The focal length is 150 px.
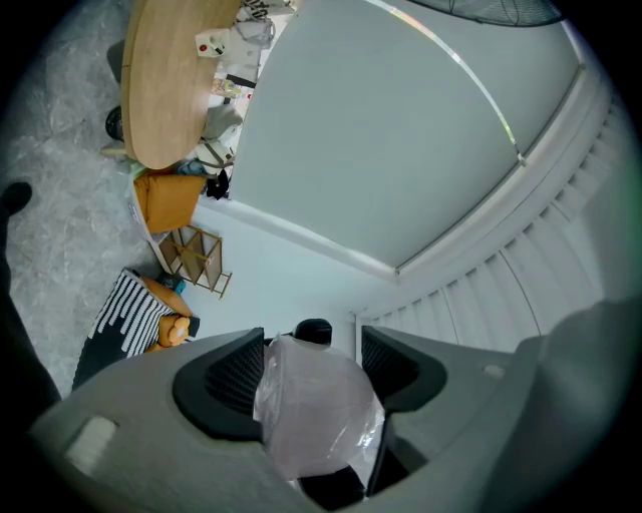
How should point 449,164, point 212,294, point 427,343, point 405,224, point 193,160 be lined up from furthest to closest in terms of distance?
point 212,294 > point 405,224 > point 449,164 > point 193,160 > point 427,343

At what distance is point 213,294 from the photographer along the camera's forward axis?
1603 millimetres

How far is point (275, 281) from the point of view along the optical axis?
175.6 cm

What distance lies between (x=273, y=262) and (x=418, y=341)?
1518mm

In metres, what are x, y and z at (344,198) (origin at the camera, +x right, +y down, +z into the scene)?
(0.195, -0.459, 1.164)

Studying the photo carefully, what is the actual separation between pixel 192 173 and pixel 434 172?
5.788 ft

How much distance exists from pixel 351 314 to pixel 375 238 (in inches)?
58.91

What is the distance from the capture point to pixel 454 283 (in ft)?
4.462

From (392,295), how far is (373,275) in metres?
0.555

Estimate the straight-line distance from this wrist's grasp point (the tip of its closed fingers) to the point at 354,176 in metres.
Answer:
1.142

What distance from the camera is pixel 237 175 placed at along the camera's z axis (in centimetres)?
103.2

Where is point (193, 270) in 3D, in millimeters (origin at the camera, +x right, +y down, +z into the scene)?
(-1321, 148, 1299)

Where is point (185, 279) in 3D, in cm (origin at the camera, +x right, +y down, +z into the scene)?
(-158.9, 27.4, 142.0)

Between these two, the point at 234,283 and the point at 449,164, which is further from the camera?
the point at 234,283

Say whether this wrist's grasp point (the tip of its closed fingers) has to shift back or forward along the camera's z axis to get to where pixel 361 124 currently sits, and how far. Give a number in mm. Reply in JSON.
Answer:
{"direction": "forward", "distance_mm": 650}

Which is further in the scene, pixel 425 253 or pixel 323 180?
pixel 425 253

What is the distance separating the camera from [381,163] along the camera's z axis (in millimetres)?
934

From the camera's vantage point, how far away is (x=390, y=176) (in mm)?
995

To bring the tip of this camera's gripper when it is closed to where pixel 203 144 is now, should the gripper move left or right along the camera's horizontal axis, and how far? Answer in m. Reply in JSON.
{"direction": "left", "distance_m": 0.747}

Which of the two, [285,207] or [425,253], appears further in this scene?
[425,253]

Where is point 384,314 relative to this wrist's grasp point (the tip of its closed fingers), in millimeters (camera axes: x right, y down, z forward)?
(988, 853, 2046)

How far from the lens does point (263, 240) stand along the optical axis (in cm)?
128.0

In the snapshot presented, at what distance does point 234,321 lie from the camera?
1.593 metres

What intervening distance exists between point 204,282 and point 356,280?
1.793 m

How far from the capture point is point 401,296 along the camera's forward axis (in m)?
1.781

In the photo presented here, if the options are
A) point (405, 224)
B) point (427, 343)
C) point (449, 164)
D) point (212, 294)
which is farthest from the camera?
point (212, 294)

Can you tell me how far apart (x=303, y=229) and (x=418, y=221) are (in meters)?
1.094
